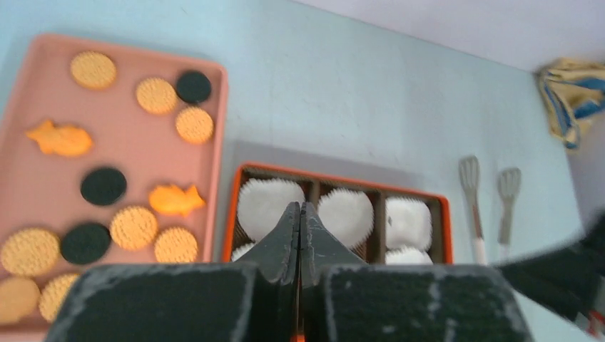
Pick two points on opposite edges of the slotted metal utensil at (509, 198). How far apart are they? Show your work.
Physical size ≈ 15.2 cm
Opposite edges: (509, 168), (509, 244)
Size in pixels = 244 − 168 = 76 px
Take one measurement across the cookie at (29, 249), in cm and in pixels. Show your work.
Physical size ≈ 4.8 cm
Opposite edges: (29, 228), (29, 276)
Size in pixels = 276 − 228 = 48 px
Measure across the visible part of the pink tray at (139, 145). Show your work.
Physical size ≈ 22.4 cm
Opposite edges: (102, 222), (120, 46)
Size in pixels = √((120 − 102)² + (222 − 46)²) = 177 px
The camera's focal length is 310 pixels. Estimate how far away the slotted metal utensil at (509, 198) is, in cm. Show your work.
Distance from the camera = focal length × physical size ÷ size in pixels = 310 × 15.2 ÷ 76 = 62.0 cm
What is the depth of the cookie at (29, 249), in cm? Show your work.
Distance from the camera = focal length × physical size ÷ size in pixels = 310 × 4.8 ÷ 48 = 31.0 cm
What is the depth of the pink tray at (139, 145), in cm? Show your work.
Distance from the camera = focal length × physical size ÷ size in pixels = 310 × 22.4 ÷ 177 = 39.2 cm
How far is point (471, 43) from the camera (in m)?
0.625
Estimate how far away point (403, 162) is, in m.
0.529
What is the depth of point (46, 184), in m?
0.340
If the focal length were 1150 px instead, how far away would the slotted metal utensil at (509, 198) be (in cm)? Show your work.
Distance from the camera = focal length × physical size ÷ size in pixels = 1150 × 15.2 ÷ 76 = 230.0 cm
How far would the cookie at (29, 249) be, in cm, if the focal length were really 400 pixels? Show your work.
Distance from the camera = focal length × physical size ÷ size in pixels = 400 × 4.8 ÷ 48 = 40.0 cm
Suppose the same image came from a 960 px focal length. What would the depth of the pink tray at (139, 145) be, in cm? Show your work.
Distance from the camera = focal length × physical size ÷ size in pixels = 960 × 22.4 ÷ 177 = 121.5 cm
